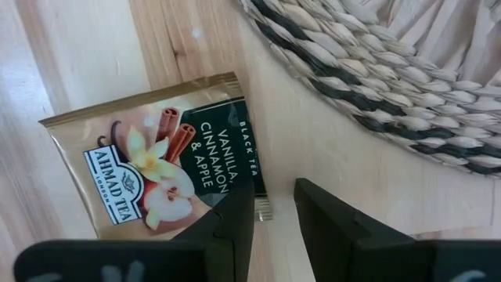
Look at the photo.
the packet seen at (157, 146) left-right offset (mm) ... left: 45
